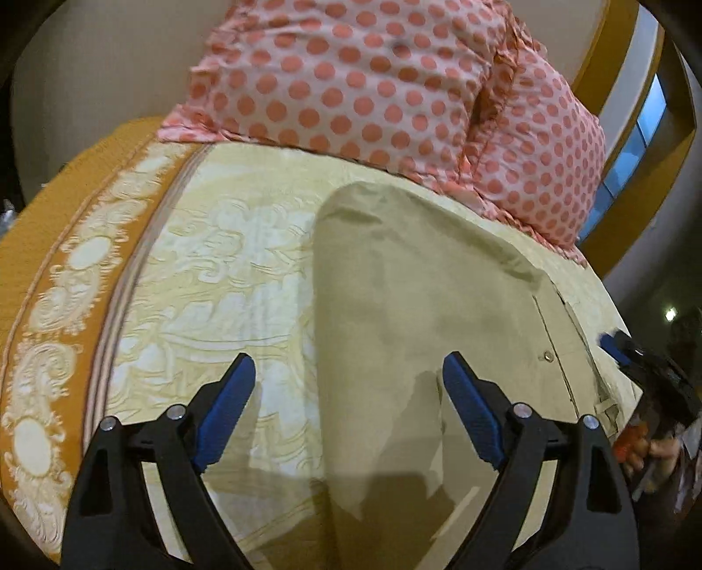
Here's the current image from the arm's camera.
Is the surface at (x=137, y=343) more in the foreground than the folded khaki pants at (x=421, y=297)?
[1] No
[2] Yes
[2]

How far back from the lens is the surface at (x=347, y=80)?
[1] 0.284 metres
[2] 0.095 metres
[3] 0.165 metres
[1]

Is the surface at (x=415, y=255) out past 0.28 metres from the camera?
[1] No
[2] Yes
[1]

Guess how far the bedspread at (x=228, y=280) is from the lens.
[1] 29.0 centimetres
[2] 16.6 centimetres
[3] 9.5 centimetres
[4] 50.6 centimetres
[2]

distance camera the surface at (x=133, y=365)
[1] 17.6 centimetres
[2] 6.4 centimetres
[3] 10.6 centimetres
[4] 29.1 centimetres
[3]

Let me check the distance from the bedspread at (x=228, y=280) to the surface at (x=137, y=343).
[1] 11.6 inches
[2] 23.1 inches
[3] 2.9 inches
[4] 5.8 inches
[3]

